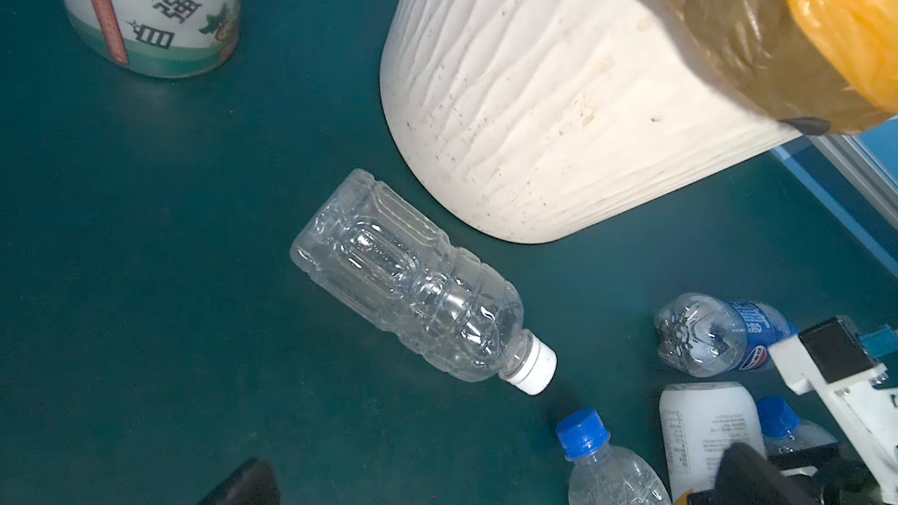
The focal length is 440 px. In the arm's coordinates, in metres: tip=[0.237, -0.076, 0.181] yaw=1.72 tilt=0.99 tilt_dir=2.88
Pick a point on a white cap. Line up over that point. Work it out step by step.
White cap: at (534, 372)
Going straight down, the gripper lands at: (320, 434)
Error right in the picture ≈ 0.107 m
Error up in the picture ≈ 0.029 m
Picture right, in the arm's axes = (cos(yaw), sin(yaw)) = (cos(1.72), sin(1.72)) = (-0.149, 0.989)
Picture up, in the arm's axes = (-sin(yaw), cos(yaw)) = (-0.989, -0.149)
Move = error right · picture right + error up · picture up = 0.107 · (-0.149, 0.989) + 0.029 · (-0.989, -0.149) = (-0.045, 0.102) m
Goal = tip + move = (0.237, -0.076) + (-0.045, 0.102) = (0.192, 0.026) m
Length of the move = √((-0.045)² + 0.102²) = 0.111 m
Lined up before moving (within 0.02 m)? 0.111 ≥ 0.02, so no
